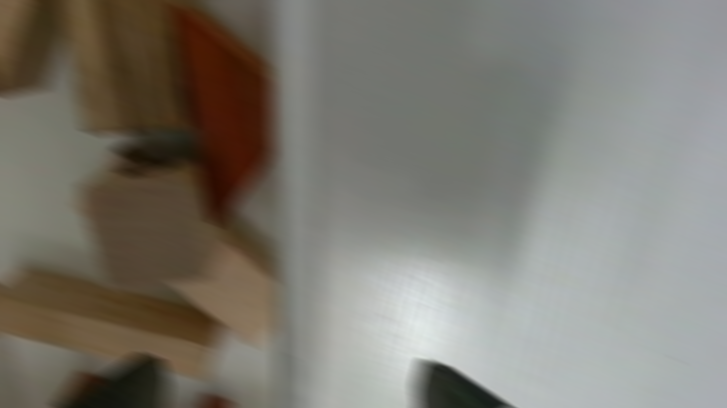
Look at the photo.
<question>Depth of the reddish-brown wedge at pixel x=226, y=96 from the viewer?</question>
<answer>Roughly 0.16 metres from the viewpoint.</answer>
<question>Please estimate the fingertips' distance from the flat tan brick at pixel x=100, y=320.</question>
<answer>Roughly 0.08 metres.</answer>
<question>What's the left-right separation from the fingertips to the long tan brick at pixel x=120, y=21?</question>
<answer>Best guess: 0.04 metres to the left.</answer>
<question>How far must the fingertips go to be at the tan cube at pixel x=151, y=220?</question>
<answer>About 0.06 metres.</answer>
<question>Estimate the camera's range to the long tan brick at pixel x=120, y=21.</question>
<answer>Somewhere near 0.15 metres.</answer>
